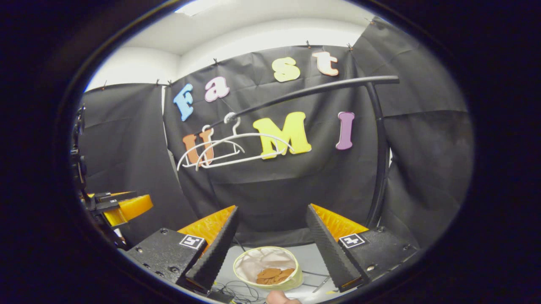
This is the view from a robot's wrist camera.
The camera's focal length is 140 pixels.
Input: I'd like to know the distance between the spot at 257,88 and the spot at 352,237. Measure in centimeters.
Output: 93.8 cm.
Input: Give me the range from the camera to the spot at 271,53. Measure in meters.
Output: 0.722 m.
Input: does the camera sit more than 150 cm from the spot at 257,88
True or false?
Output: False.
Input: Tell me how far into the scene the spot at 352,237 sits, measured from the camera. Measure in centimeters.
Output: 6.2 cm.
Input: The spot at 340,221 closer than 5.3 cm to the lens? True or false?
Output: False.
